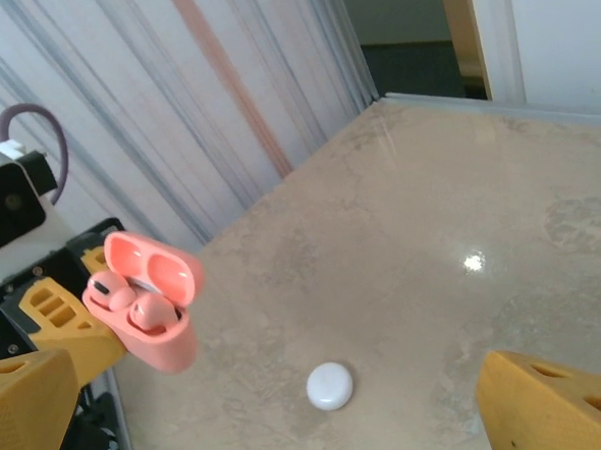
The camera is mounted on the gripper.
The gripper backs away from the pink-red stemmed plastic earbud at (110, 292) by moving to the right.
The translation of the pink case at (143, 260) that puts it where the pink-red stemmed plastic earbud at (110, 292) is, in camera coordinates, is 1.4 cm to the left, 1.4 cm down and 0.2 cm back.
